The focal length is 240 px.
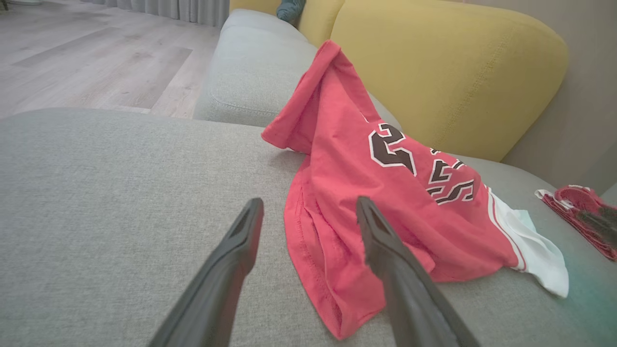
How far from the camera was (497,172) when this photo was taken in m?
0.474

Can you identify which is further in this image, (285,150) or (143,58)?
(143,58)

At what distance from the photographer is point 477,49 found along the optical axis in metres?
0.537

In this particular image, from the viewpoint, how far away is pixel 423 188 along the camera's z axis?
22.4 cm

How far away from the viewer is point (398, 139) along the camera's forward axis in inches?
9.83

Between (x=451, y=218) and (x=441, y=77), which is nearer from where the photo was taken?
(x=451, y=218)

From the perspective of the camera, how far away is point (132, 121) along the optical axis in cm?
30.5

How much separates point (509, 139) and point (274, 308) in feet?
2.670

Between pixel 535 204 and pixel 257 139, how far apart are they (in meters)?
0.480

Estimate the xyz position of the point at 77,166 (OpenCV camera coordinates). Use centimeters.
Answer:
(-21.9, -1.7, 21.4)

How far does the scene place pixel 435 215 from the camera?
0.718 ft

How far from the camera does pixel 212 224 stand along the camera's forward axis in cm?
19.7

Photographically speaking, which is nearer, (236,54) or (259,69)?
(259,69)

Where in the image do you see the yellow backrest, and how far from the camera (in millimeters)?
[448,73], 598 millimeters

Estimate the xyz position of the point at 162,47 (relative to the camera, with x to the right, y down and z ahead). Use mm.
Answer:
(-1142, -1069, 1785)

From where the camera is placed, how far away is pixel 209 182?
0.769 feet

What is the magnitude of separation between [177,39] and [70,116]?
7.717 feet

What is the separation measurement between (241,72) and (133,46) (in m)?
1.674
